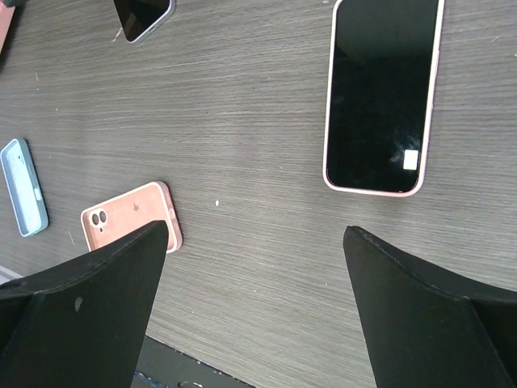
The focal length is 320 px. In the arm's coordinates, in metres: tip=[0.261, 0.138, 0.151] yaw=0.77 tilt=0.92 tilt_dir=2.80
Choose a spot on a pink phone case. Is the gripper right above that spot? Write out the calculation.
Pink phone case: at (119, 216)
Spot straight below the gripper: (337, 204)
Gap right in the picture ≈ -0.279 m
Gap up in the picture ≈ -0.033 m
Picture right, in the arm's axes = (cos(yaw), sin(yaw)) = (cos(0.77), sin(0.77)) = (0.718, 0.696)
Picture up, in the arm's axes = (-sin(yaw), cos(yaw)) = (-0.696, 0.718)
Move = gap right × picture right + gap up × picture up = -0.279 × (0.718, 0.696) + (-0.033) × (-0.696, 0.718) = (-0.177, -0.218) m
Target = tip + move = (0.261, 0.138) + (-0.177, -0.218) = (0.084, -0.080) m
Distance to move = √((-0.177)² + (-0.218)²) = 0.281 m
Lined up (within 0.02 m)? 0.281 ≥ 0.02, so no
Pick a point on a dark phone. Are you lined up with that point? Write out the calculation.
Dark phone: at (384, 50)
Spot straight below the gripper: (337, 204)
Gap right in the picture ≈ 0.036 m
Gap up in the picture ≈ 0.116 m
Picture right, in the arm's axes = (cos(yaw), sin(yaw)) = (cos(0.77), sin(0.77)) = (0.718, 0.696)
Picture up, in the arm's axes = (-sin(yaw), cos(yaw)) = (-0.696, 0.718)
Move = gap right × picture right + gap up × picture up = 0.036 × (0.718, 0.696) + 0.116 × (-0.696, 0.718) = (-0.055, 0.108) m
Target = tip + move = (0.261, 0.138) + (-0.055, 0.108) = (0.206, 0.246) m
Distance to move = √((-0.055)² + 0.108²) = 0.121 m
Lined up (within 0.02 m)? 0.121 ≥ 0.02, so no
